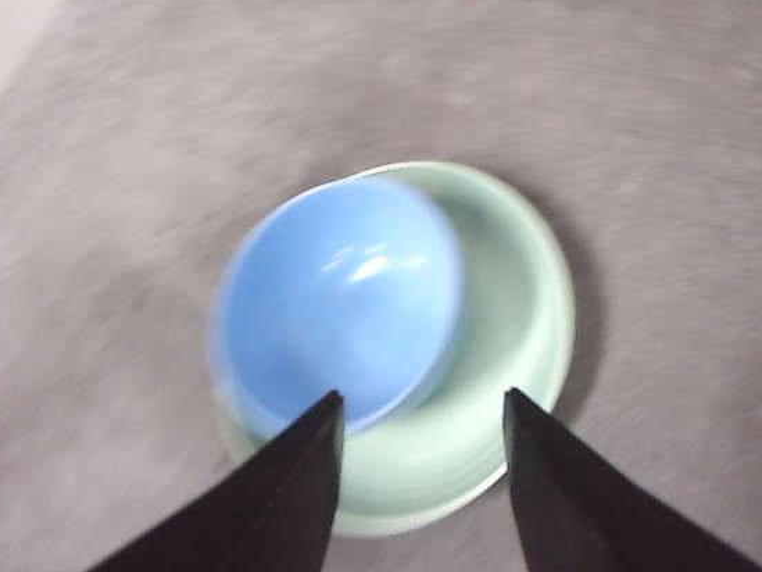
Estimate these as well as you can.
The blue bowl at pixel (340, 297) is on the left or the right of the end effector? left
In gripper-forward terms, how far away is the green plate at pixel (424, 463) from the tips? 14.5 centimeters
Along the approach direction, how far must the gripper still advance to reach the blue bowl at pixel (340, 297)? 22.2 centimeters
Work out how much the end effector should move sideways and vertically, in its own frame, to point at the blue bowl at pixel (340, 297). 4.6 centimeters to the left, 7.7 centimeters down
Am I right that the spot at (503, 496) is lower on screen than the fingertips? yes
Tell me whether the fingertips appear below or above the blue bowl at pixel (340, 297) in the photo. below
